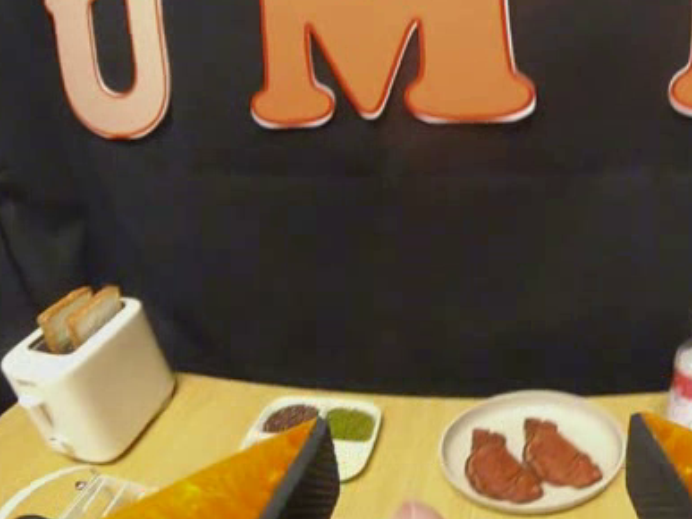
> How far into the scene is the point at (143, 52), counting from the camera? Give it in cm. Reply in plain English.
Approximately 72.2 centimeters.
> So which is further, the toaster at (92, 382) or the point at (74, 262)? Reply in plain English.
That's the point at (74, 262).
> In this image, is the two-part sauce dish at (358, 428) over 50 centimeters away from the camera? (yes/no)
yes
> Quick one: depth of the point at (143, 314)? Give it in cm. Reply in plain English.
Roughly 69.9 centimeters from the viewpoint.
